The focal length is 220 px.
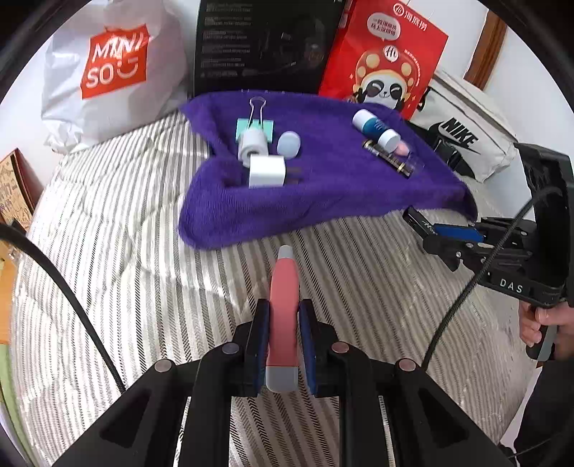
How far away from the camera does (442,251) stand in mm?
159

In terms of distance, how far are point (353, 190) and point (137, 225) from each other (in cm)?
17.9

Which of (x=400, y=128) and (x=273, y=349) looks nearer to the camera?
(x=273, y=349)

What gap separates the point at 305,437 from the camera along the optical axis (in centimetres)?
9.6

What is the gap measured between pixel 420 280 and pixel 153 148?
0.320 metres

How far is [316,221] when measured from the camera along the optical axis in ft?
0.591

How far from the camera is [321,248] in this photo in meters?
0.172

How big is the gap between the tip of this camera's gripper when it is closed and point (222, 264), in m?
0.052

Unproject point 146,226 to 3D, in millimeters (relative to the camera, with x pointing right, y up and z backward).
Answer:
(-112, 18, -154)

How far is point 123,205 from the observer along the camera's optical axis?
16.1 centimetres

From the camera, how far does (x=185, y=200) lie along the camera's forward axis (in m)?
0.148

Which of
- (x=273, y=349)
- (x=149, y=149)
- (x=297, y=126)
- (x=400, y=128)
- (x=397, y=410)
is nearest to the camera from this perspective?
(x=397, y=410)

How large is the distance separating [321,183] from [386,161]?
0.164m

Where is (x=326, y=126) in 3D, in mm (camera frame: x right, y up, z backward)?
(63, 179, -281)

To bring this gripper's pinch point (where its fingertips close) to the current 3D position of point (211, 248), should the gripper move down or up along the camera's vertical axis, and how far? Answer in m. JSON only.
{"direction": "up", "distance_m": 0.035}

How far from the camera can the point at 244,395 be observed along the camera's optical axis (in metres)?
0.066

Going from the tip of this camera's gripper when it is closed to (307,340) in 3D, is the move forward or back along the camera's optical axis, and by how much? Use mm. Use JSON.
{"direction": "back", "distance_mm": 44}

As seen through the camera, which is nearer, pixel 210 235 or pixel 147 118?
pixel 210 235

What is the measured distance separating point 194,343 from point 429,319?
0.184m

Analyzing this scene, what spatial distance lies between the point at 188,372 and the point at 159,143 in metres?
0.255

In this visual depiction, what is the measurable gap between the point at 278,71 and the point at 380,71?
181 millimetres

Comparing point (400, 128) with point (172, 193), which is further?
point (400, 128)

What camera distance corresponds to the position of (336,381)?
0.068 metres

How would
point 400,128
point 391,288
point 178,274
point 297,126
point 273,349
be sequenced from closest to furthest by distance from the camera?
1. point 273,349
2. point 178,274
3. point 391,288
4. point 297,126
5. point 400,128

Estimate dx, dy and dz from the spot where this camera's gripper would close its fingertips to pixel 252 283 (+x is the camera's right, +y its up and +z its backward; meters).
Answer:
(-0.021, 0.012, -0.016)

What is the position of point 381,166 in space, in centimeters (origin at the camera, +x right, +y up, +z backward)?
(12.9, 10.7, -25.2)

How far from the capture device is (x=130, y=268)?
134 mm
